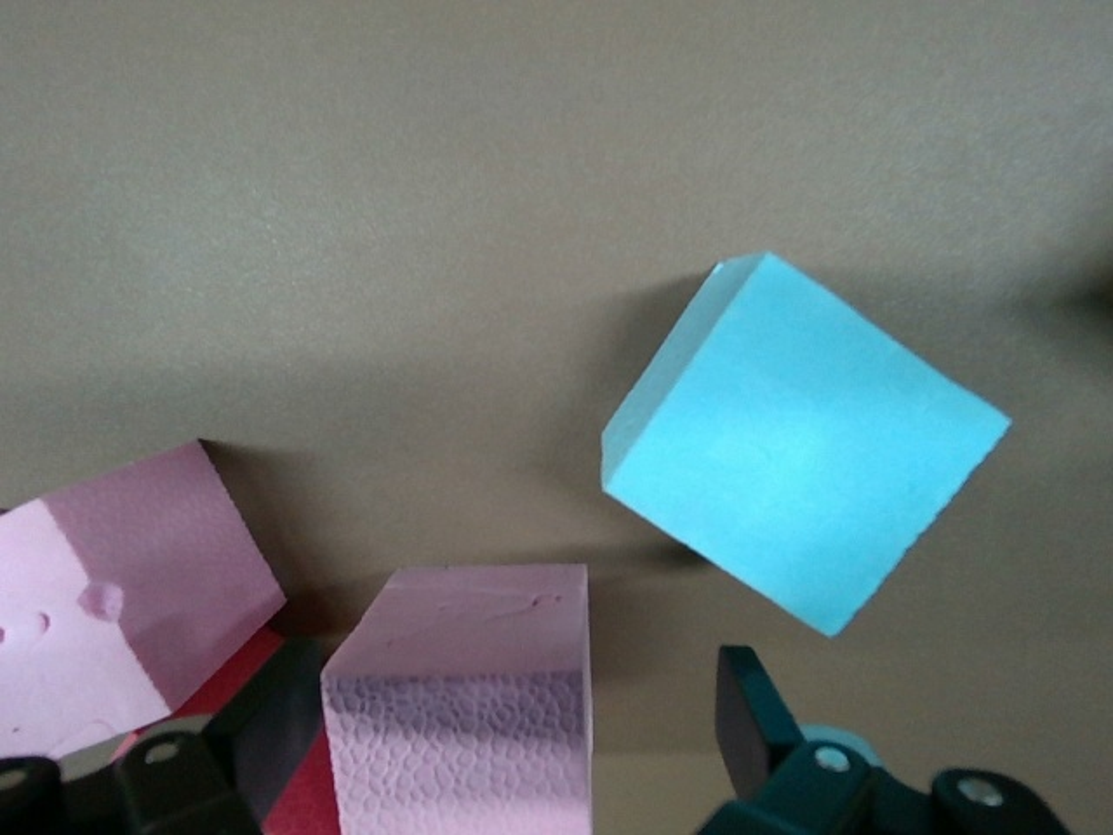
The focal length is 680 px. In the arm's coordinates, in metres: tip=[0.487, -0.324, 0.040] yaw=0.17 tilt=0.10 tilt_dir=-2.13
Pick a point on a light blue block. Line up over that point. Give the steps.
Light blue block: at (809, 460)
Going straight down, the gripper lands at: (519, 679)
Offset right in the picture: about 0.064 m
Offset up in the picture: about 0.057 m
Picture right, in the arm's axes = (cos(yaw), sin(yaw)) = (cos(0.17), sin(0.17)) = (0.986, 0.169)
Picture up, in the arm's axes = (-sin(yaw), cos(yaw)) = (-0.169, 0.986)
Move = offset right * picture right + offset up * picture up = 0.064 * (0.986, 0.169) + 0.057 * (-0.169, 0.986) = (0.053, 0.067) m
New position = tip + move = (0.487, -0.324) + (0.053, 0.067) = (0.540, -0.257) m
Distance to move = sqrt(0.053^2 + 0.067^2) = 0.085 m
Lined up before the move (within 0.02 m)? 0.085 >= 0.02, so no
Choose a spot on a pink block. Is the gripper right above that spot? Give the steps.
Pink block: at (461, 686)
Going straight down, the gripper lands at: (519, 679)
Offset right in the picture: about -0.010 m
Offset up in the picture: about 0.007 m
Picture right, in the arm's axes = (cos(yaw), sin(yaw)) = (cos(0.17), sin(0.17)) = (0.986, 0.169)
Picture up, in the arm's axes = (-sin(yaw), cos(yaw)) = (-0.169, 0.986)
Move = offset right * picture right + offset up * picture up = -0.010 * (0.986, 0.169) + 0.007 * (-0.169, 0.986) = (-0.011, 0.005) m
New position = tip + move = (0.487, -0.324) + (-0.011, 0.005) = (0.476, -0.319) m
Distance to move = sqrt((-0.011)^2 + 0.005^2) = 0.012 m
Lined up (within 0.02 m)? 0.012 < 0.02, so yes
